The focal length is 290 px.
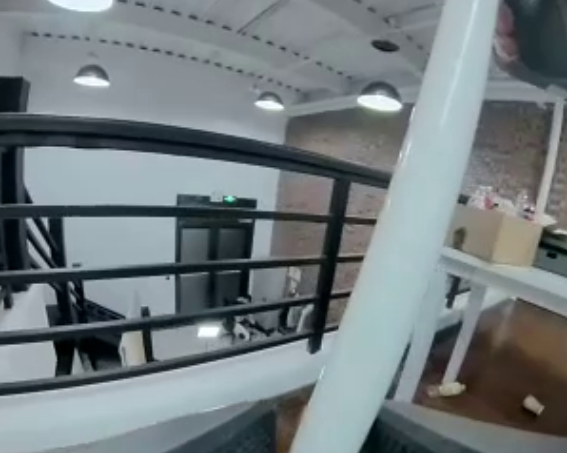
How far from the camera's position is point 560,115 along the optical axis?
2323 mm

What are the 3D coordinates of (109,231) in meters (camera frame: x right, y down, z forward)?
(-3.403, 0.026, 5.247)

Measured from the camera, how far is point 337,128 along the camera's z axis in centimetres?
556.7

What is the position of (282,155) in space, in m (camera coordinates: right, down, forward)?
(-0.005, -0.239, 0.958)

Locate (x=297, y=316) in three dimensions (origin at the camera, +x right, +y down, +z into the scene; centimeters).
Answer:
(28.3, 188.7, 578.4)

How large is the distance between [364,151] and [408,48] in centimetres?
193.5

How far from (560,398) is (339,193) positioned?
1728 millimetres

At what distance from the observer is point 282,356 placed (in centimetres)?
122.0

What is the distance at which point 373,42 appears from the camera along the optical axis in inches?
107.77

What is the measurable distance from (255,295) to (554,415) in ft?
22.37

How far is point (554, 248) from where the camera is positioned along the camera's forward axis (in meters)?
0.69

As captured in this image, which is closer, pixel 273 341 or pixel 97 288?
pixel 273 341

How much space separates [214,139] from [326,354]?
1069mm

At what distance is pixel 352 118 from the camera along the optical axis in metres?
5.24

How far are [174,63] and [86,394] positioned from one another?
6.01 metres

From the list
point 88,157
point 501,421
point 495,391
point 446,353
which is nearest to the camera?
point 501,421

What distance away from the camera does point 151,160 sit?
5.48 metres

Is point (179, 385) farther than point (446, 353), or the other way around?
point (446, 353)

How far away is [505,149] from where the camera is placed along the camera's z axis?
2978 mm

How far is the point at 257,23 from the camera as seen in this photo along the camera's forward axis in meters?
3.75

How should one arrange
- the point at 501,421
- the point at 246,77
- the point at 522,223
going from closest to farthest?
1. the point at 522,223
2. the point at 501,421
3. the point at 246,77

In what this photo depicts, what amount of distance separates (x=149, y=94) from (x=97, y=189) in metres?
2.02

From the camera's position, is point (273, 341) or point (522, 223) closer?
point (522, 223)
